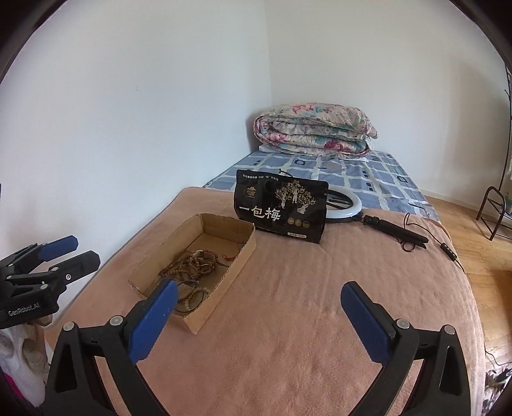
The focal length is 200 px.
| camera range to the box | 498 mm. |
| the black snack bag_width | 144 mm. |
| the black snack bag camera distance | 468 mm. |
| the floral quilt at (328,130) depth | 1003 mm. |
